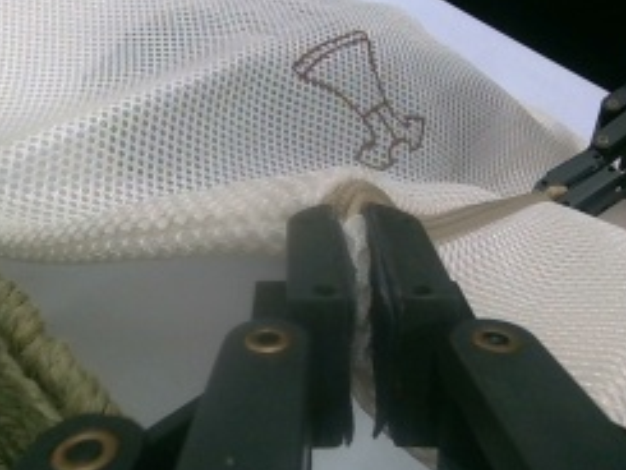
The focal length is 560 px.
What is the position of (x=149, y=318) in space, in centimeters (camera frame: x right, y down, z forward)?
(-6.9, 3.5, 23.2)

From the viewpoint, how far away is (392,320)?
0.081m

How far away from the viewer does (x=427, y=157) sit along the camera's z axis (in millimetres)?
293

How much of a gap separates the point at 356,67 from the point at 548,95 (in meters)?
0.252

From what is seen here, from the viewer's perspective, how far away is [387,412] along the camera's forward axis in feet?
0.278

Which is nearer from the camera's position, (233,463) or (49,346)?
(233,463)

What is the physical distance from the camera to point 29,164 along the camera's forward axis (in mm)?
194

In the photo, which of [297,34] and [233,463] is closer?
[233,463]

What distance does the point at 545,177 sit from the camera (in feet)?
0.914

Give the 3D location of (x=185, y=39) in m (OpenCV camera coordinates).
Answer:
(-0.064, -0.097, 0.270)

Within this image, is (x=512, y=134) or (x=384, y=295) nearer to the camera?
(x=384, y=295)

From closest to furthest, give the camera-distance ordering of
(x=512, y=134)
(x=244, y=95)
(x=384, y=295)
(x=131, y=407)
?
(x=384, y=295) < (x=131, y=407) < (x=244, y=95) < (x=512, y=134)

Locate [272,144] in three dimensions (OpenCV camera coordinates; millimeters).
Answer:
(-19, -42, 252)

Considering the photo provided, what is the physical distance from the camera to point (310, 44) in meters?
0.271

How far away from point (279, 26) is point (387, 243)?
0.704ft

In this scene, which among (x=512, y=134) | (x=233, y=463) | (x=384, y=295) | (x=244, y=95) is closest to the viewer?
(x=233, y=463)

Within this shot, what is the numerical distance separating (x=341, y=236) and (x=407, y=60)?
223mm

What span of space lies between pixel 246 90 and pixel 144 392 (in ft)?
0.442

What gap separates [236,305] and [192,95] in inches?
3.67

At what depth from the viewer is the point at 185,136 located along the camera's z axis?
230 mm

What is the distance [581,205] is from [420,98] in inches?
3.80

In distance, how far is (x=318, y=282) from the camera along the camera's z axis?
0.085m

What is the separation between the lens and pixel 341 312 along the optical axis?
8.1 centimetres
